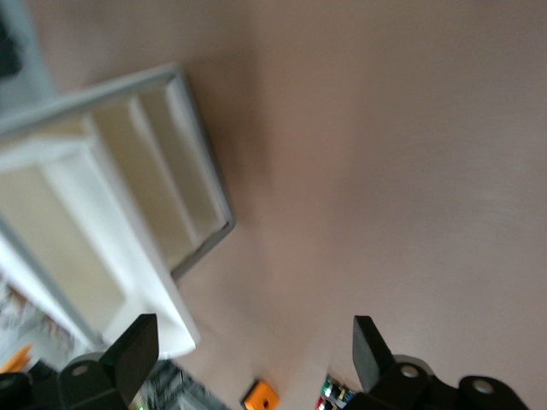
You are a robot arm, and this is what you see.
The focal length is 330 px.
The photo places the cabinet located at (128, 221) at a depth of 358 mm.
The photo places the cube located at (263, 395) at a depth of 920 mm.
The photo places point (252, 143) at a depth of 471 mm.
The photo places point (297, 16) at a depth of 338 mm.
The photo places point (202, 170) at a depth of 539 mm.
